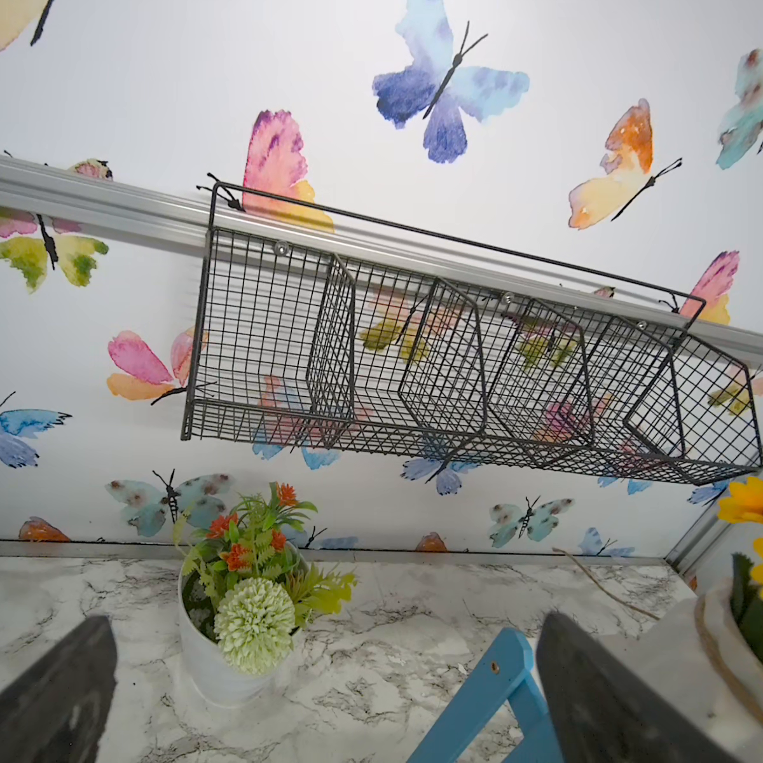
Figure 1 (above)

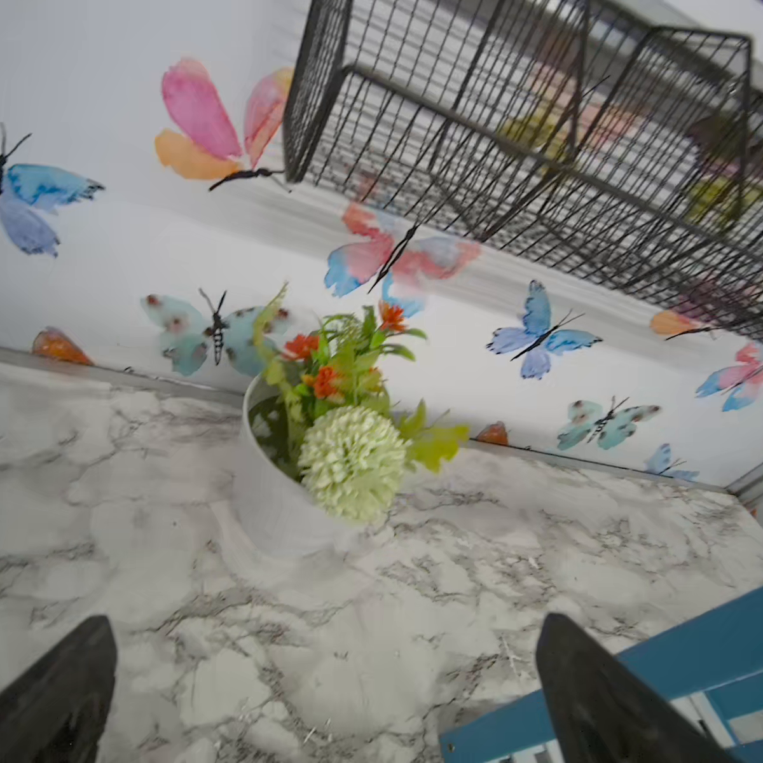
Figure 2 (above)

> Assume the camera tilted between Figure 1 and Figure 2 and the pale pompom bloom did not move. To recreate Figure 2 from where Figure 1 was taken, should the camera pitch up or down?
down
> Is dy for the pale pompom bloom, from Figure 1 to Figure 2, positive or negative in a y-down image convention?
negative
